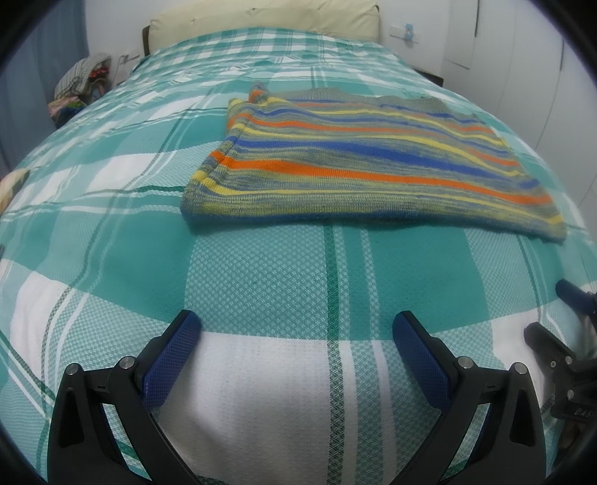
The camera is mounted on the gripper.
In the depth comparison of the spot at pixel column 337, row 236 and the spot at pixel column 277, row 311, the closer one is the spot at pixel column 277, row 311.
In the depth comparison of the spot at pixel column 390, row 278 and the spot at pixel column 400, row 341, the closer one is the spot at pixel column 400, row 341.
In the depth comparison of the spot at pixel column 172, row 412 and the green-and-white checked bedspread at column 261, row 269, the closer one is the spot at pixel column 172, row 412.
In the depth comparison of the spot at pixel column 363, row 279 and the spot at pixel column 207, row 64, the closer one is the spot at pixel column 363, row 279.
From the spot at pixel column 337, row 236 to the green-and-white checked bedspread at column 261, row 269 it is 0.04m.
